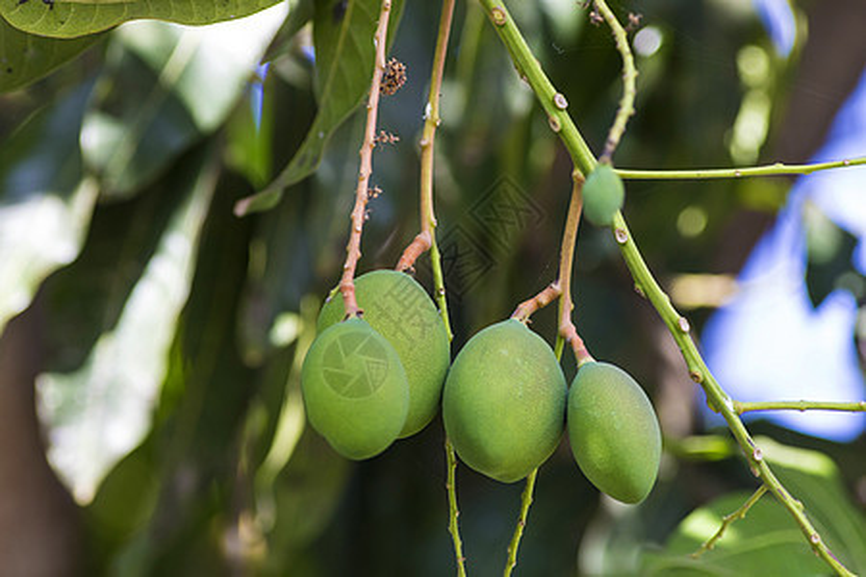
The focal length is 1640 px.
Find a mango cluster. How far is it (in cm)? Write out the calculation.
Location: (472, 395)
Edges: (310, 349), (661, 449)
Apparent span = sqrt((661 - 310)**2 + (449 - 349)**2) = 365 px
Physical span ~ 16.6 cm
Distance = focal length * physical span / apparent span = 1640 * 16.6 / 365 = 74.6 cm
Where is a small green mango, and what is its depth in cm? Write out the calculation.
Location: (403, 335)
Edges: (370, 274), (437, 410)
Apparent span = sqrt((437 - 370)**2 + (410 - 274)**2) = 152 px
Physical span ~ 7.2 cm
Distance = focal length * physical span / apparent span = 1640 * 7.2 / 152 = 77.7 cm
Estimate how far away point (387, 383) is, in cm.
71.3
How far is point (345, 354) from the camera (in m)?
0.713
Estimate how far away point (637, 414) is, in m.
0.759
